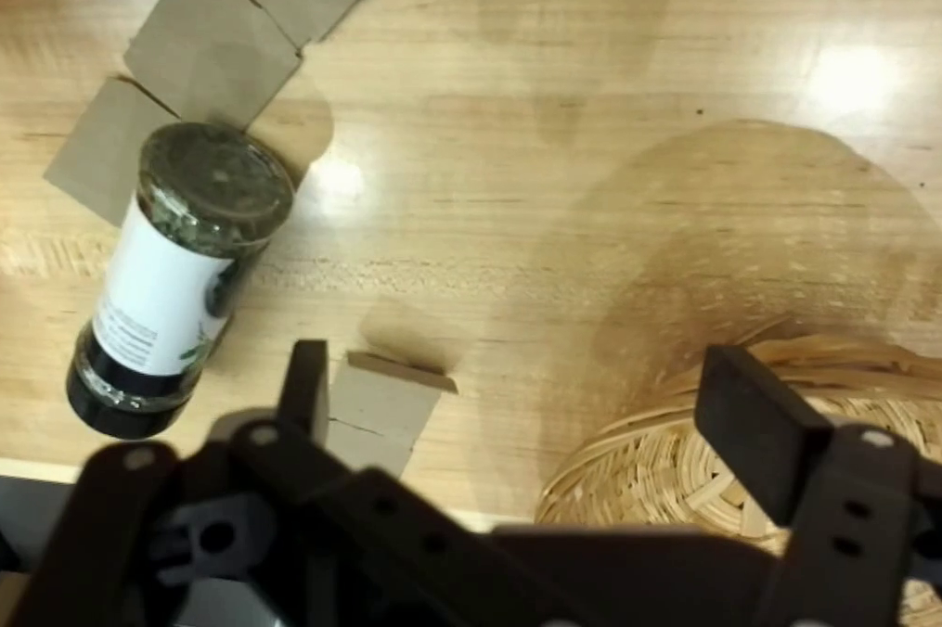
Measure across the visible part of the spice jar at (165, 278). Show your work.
Actual size ~ 4.1 cm
Opposite edges: (110, 260), (233, 301)
Size in the image = sqrt((233 - 110)**2 + (301 - 260)**2) = 130 px
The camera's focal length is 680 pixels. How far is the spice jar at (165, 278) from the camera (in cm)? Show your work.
Distance = focal length * actual size / size in the image = 680 * 4.1 / 130 = 21.4 cm
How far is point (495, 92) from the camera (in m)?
0.208
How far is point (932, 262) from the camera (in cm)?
21.4
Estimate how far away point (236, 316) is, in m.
0.288
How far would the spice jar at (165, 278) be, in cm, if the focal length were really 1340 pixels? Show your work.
Distance = focal length * actual size / size in the image = 1340 * 4.1 / 130 = 42.3 cm
